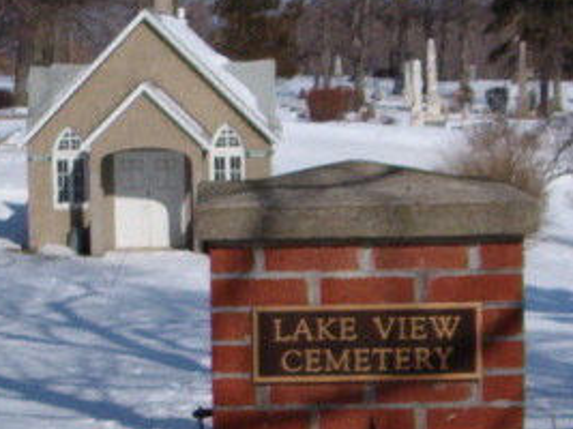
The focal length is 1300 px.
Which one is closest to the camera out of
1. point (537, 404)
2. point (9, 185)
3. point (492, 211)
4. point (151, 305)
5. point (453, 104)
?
point (492, 211)

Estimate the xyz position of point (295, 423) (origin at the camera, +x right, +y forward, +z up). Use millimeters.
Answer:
(22, 3458, -555)

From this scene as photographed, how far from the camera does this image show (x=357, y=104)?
170 ft

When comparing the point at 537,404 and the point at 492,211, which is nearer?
the point at 492,211

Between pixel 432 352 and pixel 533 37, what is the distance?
178ft

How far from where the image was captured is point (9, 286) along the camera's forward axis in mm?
21250

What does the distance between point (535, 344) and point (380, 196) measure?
40.2ft

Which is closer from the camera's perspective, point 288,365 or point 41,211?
point 288,365

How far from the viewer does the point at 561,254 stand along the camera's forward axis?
26.8m

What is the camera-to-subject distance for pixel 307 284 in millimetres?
3411

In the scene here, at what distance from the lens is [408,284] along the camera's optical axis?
11.2 feet

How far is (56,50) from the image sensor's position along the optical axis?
2640 inches

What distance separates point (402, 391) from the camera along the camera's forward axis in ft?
11.4

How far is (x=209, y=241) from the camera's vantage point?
11.0 feet

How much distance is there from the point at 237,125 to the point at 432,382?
950 inches

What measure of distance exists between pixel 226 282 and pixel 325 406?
426 millimetres

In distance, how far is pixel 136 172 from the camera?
2769 cm

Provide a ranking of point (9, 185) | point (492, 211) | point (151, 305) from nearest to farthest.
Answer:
1. point (492, 211)
2. point (151, 305)
3. point (9, 185)

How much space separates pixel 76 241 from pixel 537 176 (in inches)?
389

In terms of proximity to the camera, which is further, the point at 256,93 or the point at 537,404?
the point at 256,93

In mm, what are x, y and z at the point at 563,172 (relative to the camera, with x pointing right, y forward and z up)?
(6106, 28862, 927)

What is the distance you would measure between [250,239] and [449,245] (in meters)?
0.53

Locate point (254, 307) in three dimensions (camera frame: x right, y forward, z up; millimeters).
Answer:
(-85, 3409, -244)
